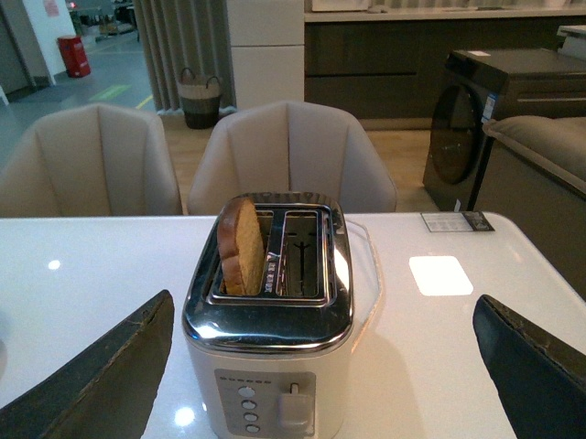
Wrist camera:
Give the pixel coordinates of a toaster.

(266, 338)

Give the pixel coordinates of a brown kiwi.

brown kiwi not found

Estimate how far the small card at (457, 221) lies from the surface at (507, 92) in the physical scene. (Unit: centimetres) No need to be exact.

roughly 111cm

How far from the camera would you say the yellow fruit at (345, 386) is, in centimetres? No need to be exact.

not visible

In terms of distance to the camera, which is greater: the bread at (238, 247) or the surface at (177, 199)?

the surface at (177, 199)

